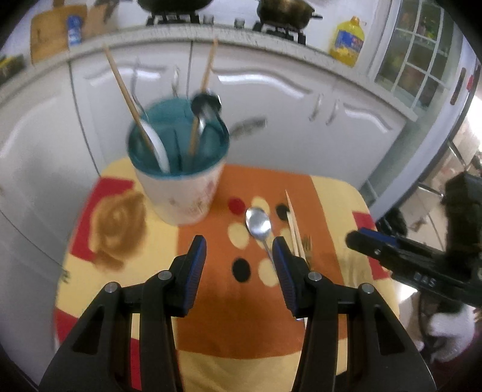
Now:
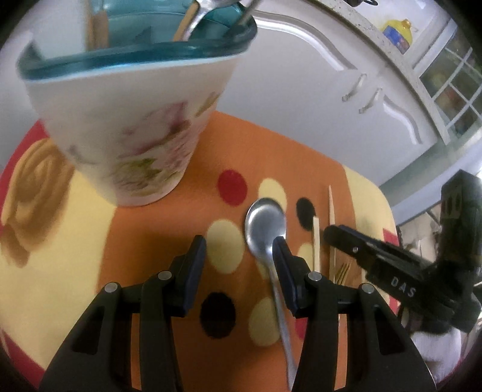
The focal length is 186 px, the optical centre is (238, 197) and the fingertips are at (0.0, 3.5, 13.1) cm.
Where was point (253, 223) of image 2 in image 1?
[249, 221]
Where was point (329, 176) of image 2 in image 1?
[299, 186]
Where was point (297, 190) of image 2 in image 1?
[275, 199]
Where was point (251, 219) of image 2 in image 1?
[248, 219]
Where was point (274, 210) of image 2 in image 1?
[261, 213]
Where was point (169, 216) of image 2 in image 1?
[207, 226]
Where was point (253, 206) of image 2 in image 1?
[248, 212]
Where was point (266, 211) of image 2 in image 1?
[255, 214]
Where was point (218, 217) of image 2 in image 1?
[232, 222]
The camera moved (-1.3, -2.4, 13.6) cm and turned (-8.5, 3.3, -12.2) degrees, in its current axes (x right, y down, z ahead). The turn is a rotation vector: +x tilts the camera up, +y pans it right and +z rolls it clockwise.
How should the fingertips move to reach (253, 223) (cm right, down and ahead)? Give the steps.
Match in image 1: (249, 221)
Lens distortion: small
With the camera's turn undone = (249, 221) rotated by (8.5, -3.3, 12.2) degrees = (236, 194)
Parallax in y = 194 - 223 = -29 px
Pixels from centre = 194 - 197 = -3 px
Depth = (focal length * move down - pixels from centre * move ahead) / parallax = (186 * (-2.4) - (-3) * 13.6) / (-29) = (-446.4 - (-40.8)) / (-29) = -405.6 / (-29) = 14.0 cm
Right of the camera = (x - centre x) * depth / focal length = (253 - 238) * 14.0 / 186 = 1.1 cm
Down from the camera = (y - centre y) * depth / focal length = (223 - 197) * 14.0 / 186 = 2.0 cm
Offset = (right, down, depth) - fingertips = (1.1, 2.0, 14.0) - (0.0, 3.5, 13.1) = (1.1, -1.5, 0.9) cm
Between the fingers? maybe
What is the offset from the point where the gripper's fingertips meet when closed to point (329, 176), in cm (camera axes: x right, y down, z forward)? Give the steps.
Match in image 1: (299, 186)
Lens distortion: too large to triangulate
Estimated depth ≈ 22.7 cm
Right of the camera ≈ 12.2 cm
Down from the camera ≈ -2.9 cm
Offset = (right, down, depth) - fingertips = (12.2, -2.9, 22.7) - (0.0, 3.5, 13.1) = (12.2, -6.4, 9.6) cm
Between the fingers? no
